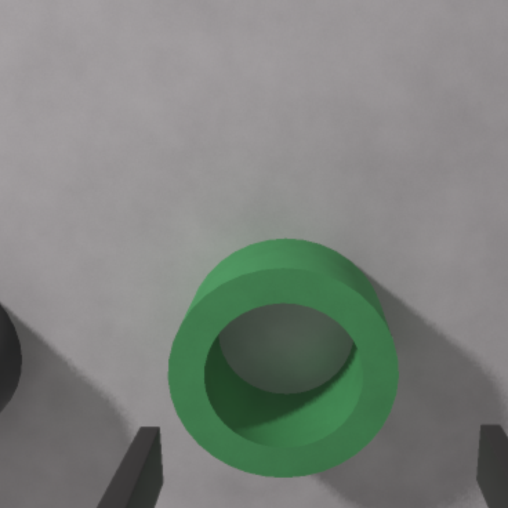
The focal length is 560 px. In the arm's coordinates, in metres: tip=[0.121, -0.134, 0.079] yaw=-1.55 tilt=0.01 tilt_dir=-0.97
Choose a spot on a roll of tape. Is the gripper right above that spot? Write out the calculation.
Roll of tape: at (283, 418)
Spot straight below the gripper: (312, 293)
Error right in the picture ≈ -0.015 m
Error up in the picture ≈ -0.062 m
Picture right, in the arm's axes = (cos(yaw), sin(yaw)) = (cos(-1.55), sin(-1.55)) = (0.021, -1.000)
Picture up, in the arm's axes = (-sin(yaw), cos(yaw)) = (1.000, 0.021)
Move = error right × picture right + error up × picture up = -0.015 × (0.021, -1.000) + (-0.062) × (1.000, 0.021) = (-0.062, 0.014) m
Target = tip + move = (0.121, -0.134) + (-0.062, 0.014) = (0.059, -0.120) m
Length of the move = √((-0.062)² + 0.014²) = 0.064 m
Lined up (within 0.02 m)? 0.064 ≥ 0.02, so no
